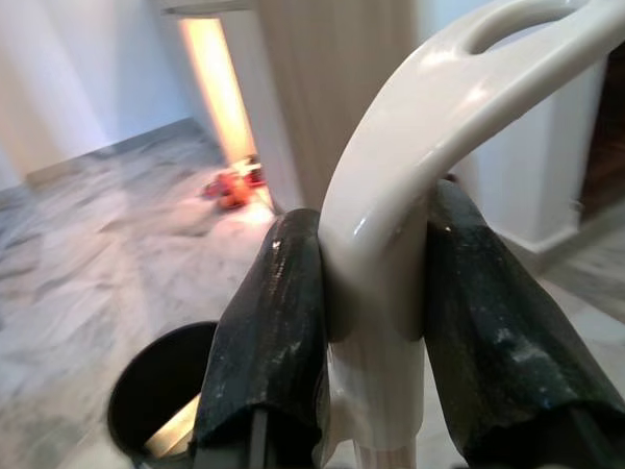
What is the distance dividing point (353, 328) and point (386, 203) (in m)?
0.028

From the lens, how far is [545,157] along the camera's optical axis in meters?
0.968

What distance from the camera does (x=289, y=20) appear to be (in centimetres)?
99.2

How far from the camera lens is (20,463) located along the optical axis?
1.015 meters

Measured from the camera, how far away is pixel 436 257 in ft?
0.231

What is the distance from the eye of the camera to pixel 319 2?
39.47 inches

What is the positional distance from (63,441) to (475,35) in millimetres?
1272

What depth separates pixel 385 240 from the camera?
6.6 centimetres

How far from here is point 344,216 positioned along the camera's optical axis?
70 millimetres

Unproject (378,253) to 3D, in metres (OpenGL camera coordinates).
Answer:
(0.011, -0.003, -0.067)

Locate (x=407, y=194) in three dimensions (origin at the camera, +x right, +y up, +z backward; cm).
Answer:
(1.4, 0.6, -6.3)

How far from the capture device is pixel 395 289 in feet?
0.237

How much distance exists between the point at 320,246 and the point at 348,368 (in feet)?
0.100

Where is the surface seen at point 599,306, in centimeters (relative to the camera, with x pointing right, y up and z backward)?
(69.9, -17.6, -102.9)

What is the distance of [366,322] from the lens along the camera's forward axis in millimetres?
78

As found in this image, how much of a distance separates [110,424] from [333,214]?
857mm

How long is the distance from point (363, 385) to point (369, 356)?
0.011m
